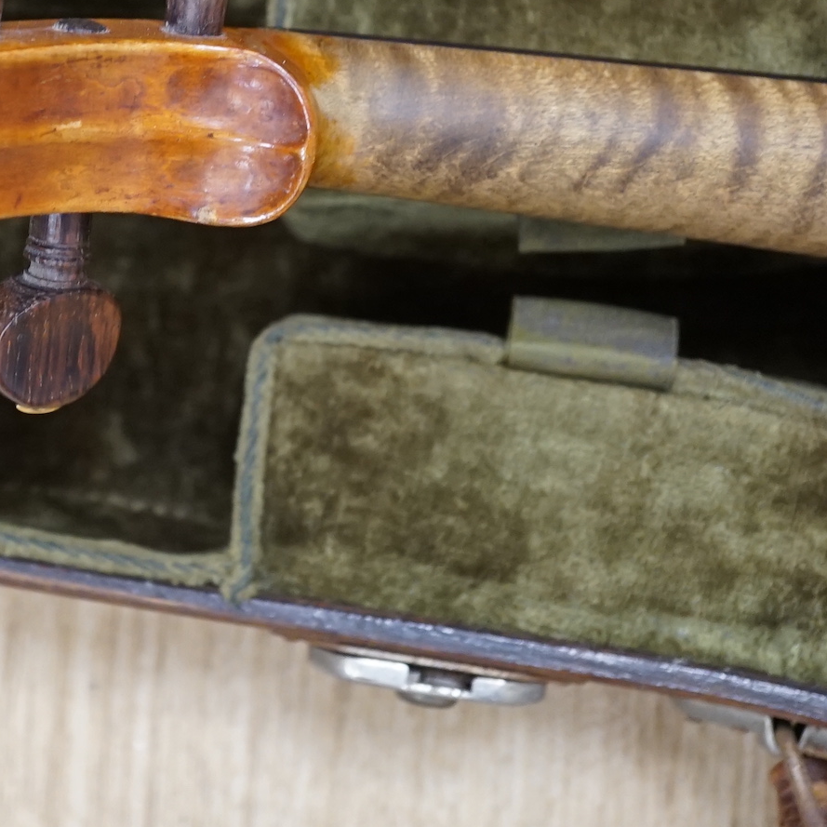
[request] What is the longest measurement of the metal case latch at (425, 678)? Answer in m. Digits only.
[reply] 0.042
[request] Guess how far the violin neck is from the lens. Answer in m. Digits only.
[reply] 0.299
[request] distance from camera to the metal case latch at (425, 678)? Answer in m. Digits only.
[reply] 0.368
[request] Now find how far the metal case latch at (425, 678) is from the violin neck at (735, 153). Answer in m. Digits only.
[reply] 0.118
